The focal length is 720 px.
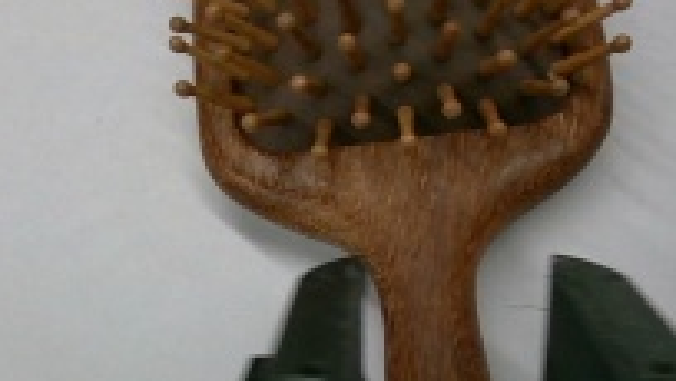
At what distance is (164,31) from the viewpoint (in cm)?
18.0

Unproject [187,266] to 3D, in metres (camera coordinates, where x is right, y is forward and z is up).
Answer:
(-0.033, 0.161, -0.017)

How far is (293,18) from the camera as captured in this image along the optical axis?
0.483ft

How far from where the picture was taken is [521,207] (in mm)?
137

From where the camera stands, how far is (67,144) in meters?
0.174

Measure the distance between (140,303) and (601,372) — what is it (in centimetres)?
11.0

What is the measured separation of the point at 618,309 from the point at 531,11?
2.98 inches

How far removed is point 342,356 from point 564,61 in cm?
8.5

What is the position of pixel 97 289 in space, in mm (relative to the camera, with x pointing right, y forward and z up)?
(-52, 161, -22)

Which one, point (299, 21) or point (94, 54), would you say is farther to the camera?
point (94, 54)

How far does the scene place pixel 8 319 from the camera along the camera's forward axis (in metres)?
0.160

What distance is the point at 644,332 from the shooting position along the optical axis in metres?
0.077

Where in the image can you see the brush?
[402, 74]

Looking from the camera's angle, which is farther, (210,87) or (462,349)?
(210,87)

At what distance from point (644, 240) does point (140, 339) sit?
0.110m

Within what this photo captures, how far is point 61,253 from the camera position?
165 mm

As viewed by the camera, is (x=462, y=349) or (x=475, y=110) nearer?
(x=462, y=349)

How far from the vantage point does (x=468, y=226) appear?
13.1 centimetres
